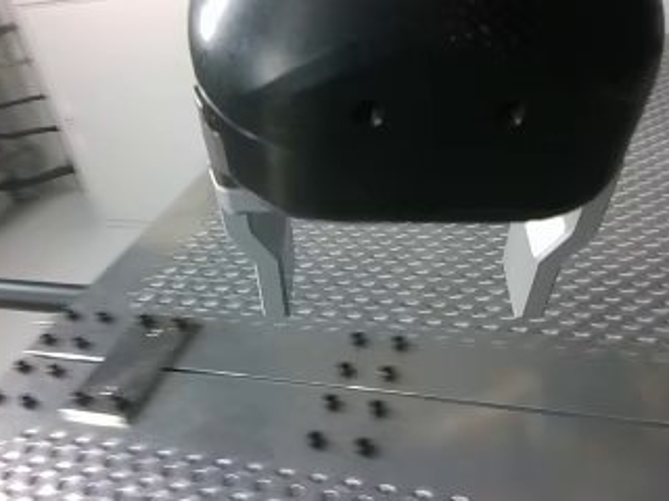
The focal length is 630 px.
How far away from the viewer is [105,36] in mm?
1686

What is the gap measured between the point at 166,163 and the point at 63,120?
322 mm

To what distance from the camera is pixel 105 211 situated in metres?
2.049

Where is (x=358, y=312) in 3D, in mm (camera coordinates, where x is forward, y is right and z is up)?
(475, 18, -46)

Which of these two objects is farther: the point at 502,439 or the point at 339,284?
the point at 339,284

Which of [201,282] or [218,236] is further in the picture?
[218,236]

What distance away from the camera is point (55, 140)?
226.8 centimetres

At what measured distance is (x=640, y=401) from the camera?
0.368 metres

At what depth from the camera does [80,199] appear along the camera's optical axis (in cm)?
228.2

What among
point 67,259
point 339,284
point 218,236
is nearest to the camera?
point 339,284

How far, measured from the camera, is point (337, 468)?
36.0 cm

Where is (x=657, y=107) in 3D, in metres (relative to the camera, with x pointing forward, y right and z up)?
(0.692, 0.354, 0.157)

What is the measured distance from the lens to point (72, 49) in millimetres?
1738

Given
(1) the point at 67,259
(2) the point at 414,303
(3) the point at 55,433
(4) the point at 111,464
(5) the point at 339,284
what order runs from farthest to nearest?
(1) the point at 67,259 → (5) the point at 339,284 → (2) the point at 414,303 → (3) the point at 55,433 → (4) the point at 111,464

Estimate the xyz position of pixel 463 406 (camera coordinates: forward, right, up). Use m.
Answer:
(0.385, 0.079, -0.096)

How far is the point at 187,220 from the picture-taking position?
634 millimetres

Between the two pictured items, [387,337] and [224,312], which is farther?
[224,312]

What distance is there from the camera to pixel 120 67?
68.06 inches

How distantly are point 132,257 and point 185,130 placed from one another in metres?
1.263

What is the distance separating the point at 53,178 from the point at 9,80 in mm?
379

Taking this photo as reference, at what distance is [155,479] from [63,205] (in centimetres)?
208.4

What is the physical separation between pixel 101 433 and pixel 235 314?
13.0 cm

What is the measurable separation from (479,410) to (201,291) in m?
0.254
